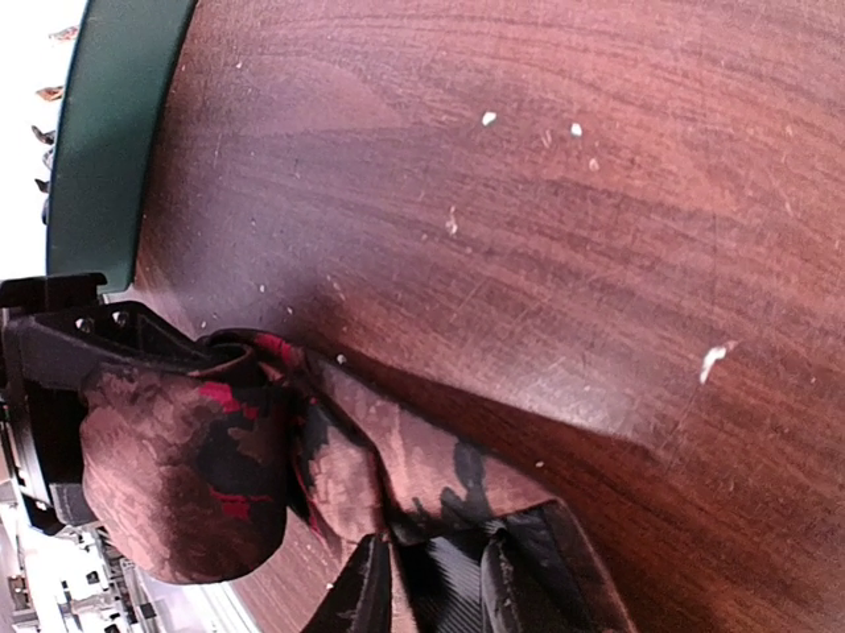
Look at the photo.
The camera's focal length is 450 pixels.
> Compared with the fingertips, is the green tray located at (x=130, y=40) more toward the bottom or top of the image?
The green tray located at (x=130, y=40) is closer to the top edge than the fingertips.
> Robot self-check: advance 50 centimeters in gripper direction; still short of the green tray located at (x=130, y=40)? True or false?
False.
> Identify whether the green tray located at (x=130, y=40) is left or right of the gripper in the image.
Left, no doubt.
